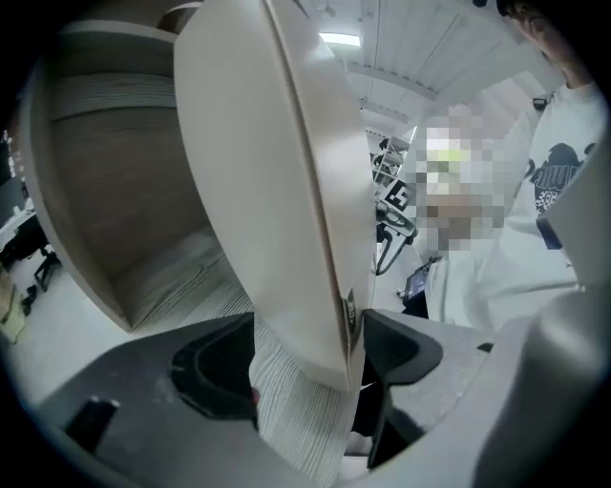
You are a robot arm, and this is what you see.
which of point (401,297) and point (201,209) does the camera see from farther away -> point (401,297)
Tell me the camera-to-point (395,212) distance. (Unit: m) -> 0.256
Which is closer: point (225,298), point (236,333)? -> point (236,333)
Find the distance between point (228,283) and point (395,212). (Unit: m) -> 0.346
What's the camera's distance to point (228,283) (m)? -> 0.238
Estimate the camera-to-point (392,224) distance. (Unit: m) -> 0.271
